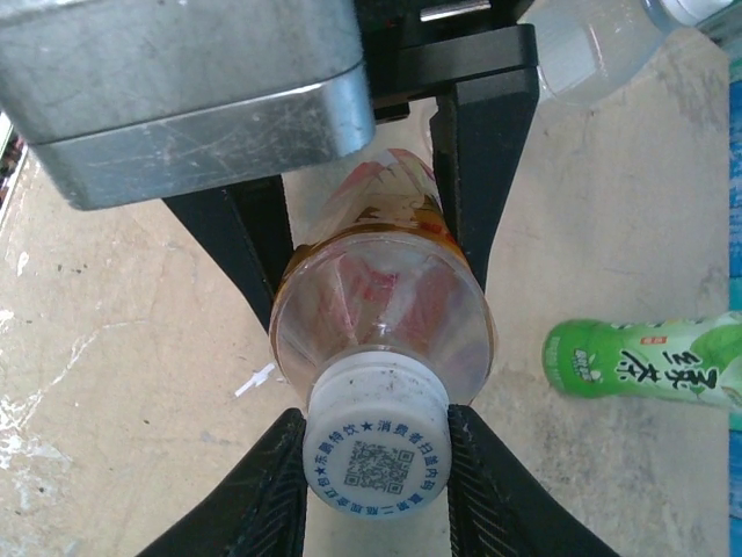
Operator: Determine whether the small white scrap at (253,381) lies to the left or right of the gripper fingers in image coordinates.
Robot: left
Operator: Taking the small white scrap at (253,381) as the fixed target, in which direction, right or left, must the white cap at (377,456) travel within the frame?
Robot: left
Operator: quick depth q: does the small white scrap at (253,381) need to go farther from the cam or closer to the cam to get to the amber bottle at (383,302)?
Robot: closer
